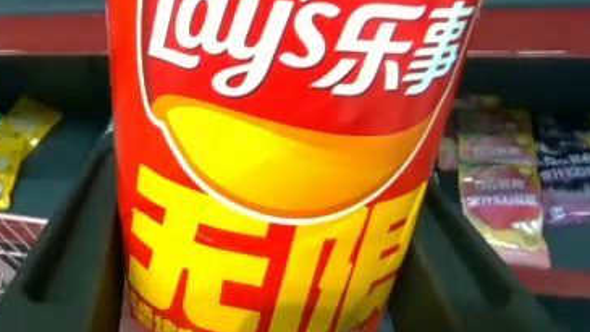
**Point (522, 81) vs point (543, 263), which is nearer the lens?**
point (543, 263)

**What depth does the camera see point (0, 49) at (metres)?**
0.539

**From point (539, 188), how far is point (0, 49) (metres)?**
0.776

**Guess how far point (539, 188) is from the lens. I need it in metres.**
0.857

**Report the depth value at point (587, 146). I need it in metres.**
0.906

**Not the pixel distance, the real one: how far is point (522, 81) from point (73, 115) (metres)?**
0.817

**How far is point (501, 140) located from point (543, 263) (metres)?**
0.214

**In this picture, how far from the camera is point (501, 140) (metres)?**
0.916

